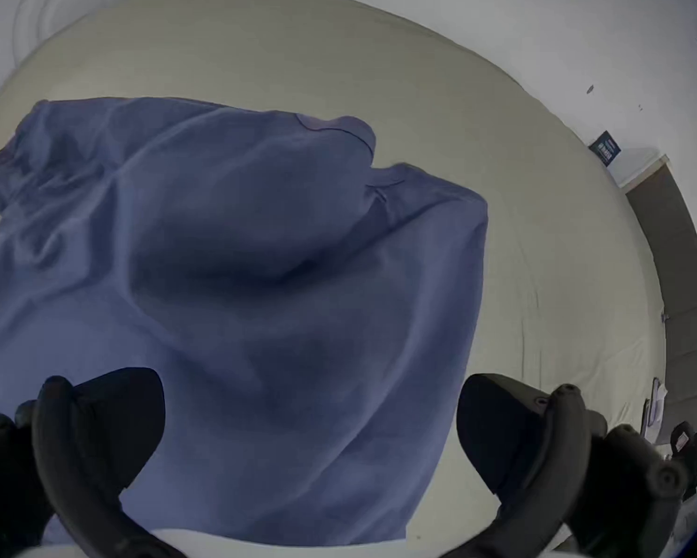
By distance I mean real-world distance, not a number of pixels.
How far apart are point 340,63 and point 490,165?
0.25 meters

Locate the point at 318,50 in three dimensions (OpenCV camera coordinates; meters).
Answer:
(-0.032, -0.319, 0.277)

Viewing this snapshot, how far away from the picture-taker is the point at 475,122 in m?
0.34

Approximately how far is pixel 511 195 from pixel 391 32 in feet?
1.43

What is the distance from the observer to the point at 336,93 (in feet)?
0.82

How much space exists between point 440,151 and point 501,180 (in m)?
0.10

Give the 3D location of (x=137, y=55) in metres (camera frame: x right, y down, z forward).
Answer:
(-0.263, -0.282, 0.177)

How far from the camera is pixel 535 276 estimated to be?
0.27 meters

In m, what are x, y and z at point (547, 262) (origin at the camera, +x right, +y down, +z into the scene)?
(0.260, -0.014, 0.289)

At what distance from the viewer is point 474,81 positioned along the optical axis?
427 millimetres

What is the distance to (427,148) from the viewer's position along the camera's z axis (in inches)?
10.55

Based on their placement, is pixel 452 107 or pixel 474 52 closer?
pixel 452 107

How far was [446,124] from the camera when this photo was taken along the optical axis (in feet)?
0.99

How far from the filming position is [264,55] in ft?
0.79

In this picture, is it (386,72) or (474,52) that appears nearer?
(386,72)

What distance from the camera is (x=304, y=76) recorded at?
0.25 metres

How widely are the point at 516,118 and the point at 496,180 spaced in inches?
11.83

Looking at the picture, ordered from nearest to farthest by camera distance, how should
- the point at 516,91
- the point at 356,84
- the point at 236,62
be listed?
1. the point at 236,62
2. the point at 356,84
3. the point at 516,91

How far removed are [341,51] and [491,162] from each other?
0.879 ft

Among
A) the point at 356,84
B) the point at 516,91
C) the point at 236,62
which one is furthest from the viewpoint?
the point at 516,91

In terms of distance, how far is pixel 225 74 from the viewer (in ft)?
0.69

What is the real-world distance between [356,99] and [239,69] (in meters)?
0.14

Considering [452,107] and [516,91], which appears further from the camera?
[516,91]
